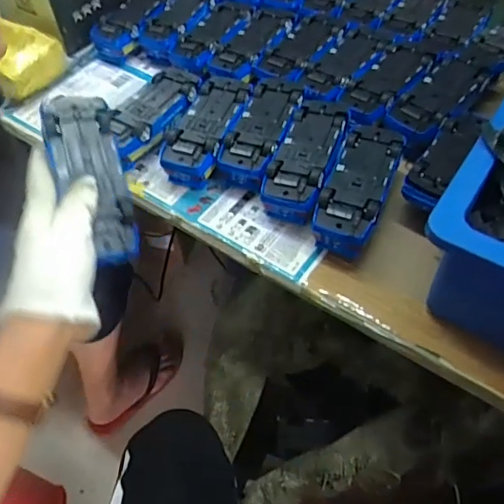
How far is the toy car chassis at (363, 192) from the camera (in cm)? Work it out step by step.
Opposite edges: (384, 128), (331, 252)
Actual size ~ 12.1 cm
Size in the image = sqrt((384 - 331)**2 + (252 - 128)**2) = 135 px
Focal length ~ 490 px
Distance from the camera = focal length * actual size / size in the image = 490 * 12.1 / 135 = 43.9 cm
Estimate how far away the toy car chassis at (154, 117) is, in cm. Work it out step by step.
Opposite edges: (116, 147), (199, 77)
Actual size ~ 11.3 cm
Size in the image = sqrt((199 - 116)**2 + (147 - 77)**2) = 109 px
Distance from the camera = focal length * actual size / size in the image = 490 * 11.3 / 109 = 50.8 cm
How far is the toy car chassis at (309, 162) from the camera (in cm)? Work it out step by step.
Opposite edges: (325, 102), (278, 218)
Actual size ~ 11.8 cm
Size in the image = sqrt((325 - 278)**2 + (218 - 102)**2) = 125 px
Distance from the camera = focal length * actual size / size in the image = 490 * 11.8 / 125 = 46.3 cm
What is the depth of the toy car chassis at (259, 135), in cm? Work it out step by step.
Opposite edges: (281, 81), (231, 184)
Actual size ~ 11.5 cm
Size in the image = sqrt((281 - 231)**2 + (184 - 81)**2) = 114 px
Distance from the camera = focal length * actual size / size in the image = 490 * 11.5 / 114 = 49.4 cm
